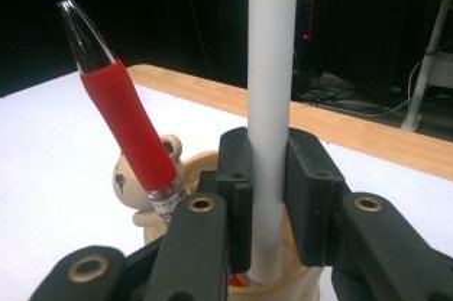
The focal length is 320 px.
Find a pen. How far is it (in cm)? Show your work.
Pixel: (103, 74)
Edges: (103, 118), (138, 100)
Apparent span = √((138 - 103)² + (118 - 100)²) = 39 px
Real span ≈ 1.0 cm
Depth = focal length · real span / apparent span = 320 · 1.0 / 39 = 8.2 cm
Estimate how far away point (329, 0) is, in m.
1.77
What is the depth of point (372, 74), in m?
1.65
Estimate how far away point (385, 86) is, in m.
1.59
